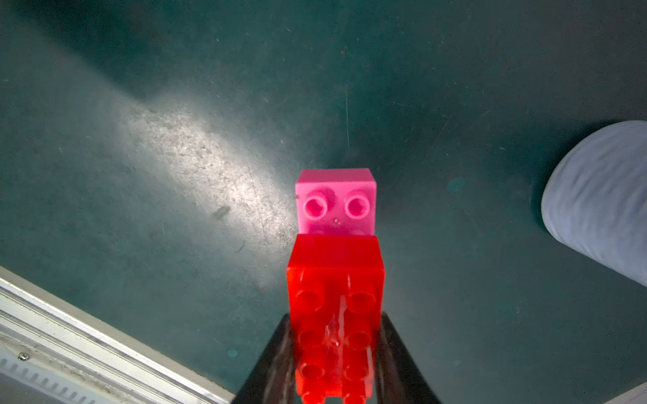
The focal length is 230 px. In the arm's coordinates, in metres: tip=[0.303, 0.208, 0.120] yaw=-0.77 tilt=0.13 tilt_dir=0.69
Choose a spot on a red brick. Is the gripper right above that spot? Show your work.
Red brick: at (334, 307)
Going straight down, the gripper lands at: (327, 328)
Error right in the picture ≈ 0.002 m
Error up in the picture ≈ 0.020 m
Picture right, in the arm's axes = (cos(yaw), sin(yaw)) = (cos(-0.77), sin(-0.77)) = (0.718, -0.696)
Picture up, in the arm's axes = (-sin(yaw), cos(yaw)) = (0.696, 0.718)
Move = error right × picture right + error up × picture up = 0.002 × (0.718, -0.696) + 0.020 × (0.696, 0.718) = (0.015, 0.013) m
Target = tip + move = (0.303, 0.208) + (0.015, 0.013) = (0.318, 0.221) m
Distance to move = √(0.015² + 0.013²) = 0.01985 m
Lined up (within 0.02 m)? 0.01985 < 0.02, so yes
